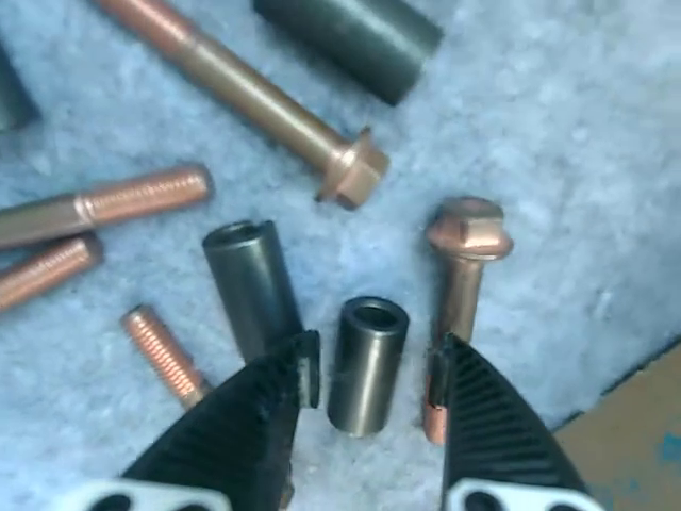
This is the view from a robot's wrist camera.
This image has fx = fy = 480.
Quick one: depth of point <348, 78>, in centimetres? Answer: 10.3 centimetres
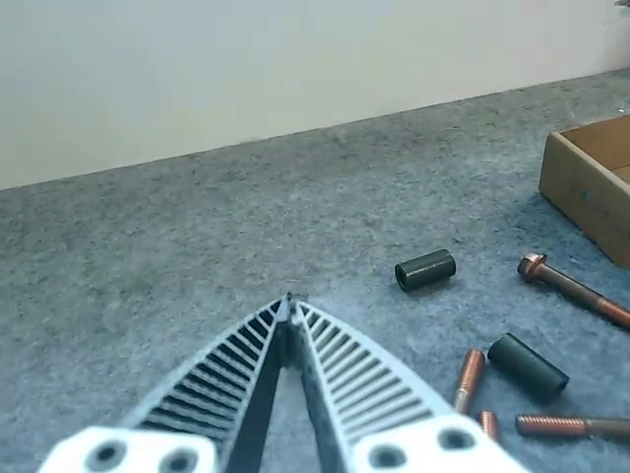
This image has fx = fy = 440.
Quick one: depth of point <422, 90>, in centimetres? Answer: 47.4 centimetres
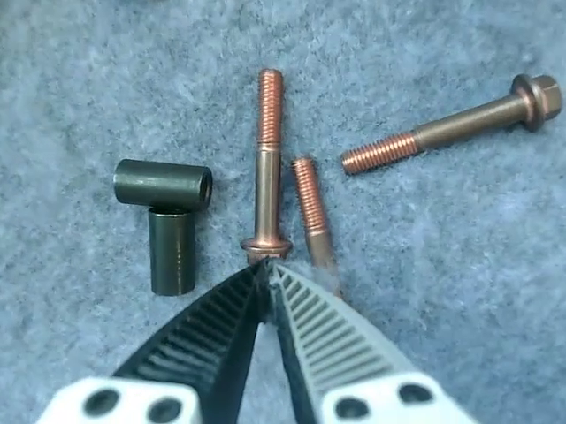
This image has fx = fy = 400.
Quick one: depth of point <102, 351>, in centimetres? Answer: 18.4 centimetres
